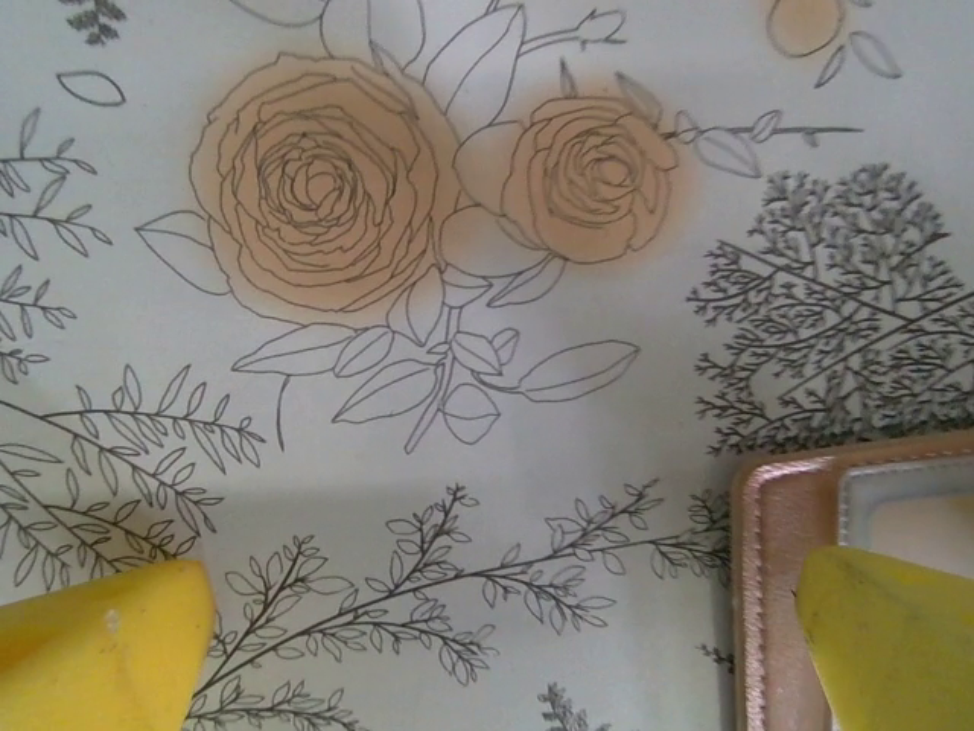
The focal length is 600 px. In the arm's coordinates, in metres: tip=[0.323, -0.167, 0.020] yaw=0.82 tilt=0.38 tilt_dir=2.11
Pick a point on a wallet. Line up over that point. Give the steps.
Wallet: at (898, 498)
Spot straight below the gripper: (499, 566)
Gap right in the image ≈ 0.071 m
Gap up in the image ≈ 0.009 m
Image right, in the arm's axes = (cos(yaw), sin(yaw)) = (cos(0.82), sin(0.82)) = (0.682, 0.731)
Image up, in the arm's axes = (-sin(yaw), cos(yaw)) = (-0.731, 0.682)
Move = gap right × image right + gap up × image up = 0.071 × (0.682, 0.731) + 0.009 × (-0.731, 0.682) = (0.042, 0.058) m
New position = tip + move = (0.323, -0.167) + (0.042, 0.058) = (0.365, -0.109) m
Length of the move = √(0.042² + 0.058²) = 0.072 m
Already lined up (within 0.02 m)? 0.072 ≥ 0.02, so no
